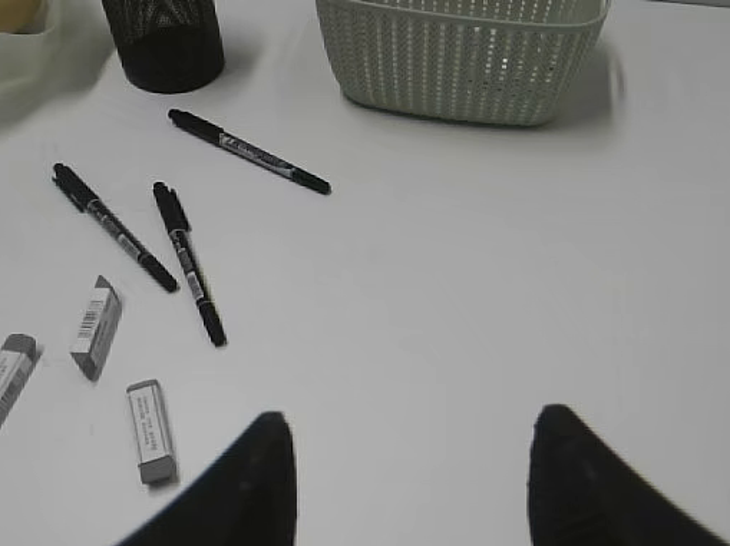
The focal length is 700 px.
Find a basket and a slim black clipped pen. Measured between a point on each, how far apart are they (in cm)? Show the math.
Basket: pixel (468, 60), depth ≈ 47.1 cm
Slim black clipped pen: pixel (168, 201), depth ≈ 45.4 cm
Offset across the image ≈ 21.6 cm
Depth offset = 47.1 - 45.4 = 1.7 cm
Straight-line distance = √(offset across the image² + depth offset²) = √(21.6² + 1.7²) = 21.7 cm
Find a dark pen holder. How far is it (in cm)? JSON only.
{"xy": [168, 39], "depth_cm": 49.9}
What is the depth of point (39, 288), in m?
0.42
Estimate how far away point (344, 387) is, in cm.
38.5
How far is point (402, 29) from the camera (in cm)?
45.9
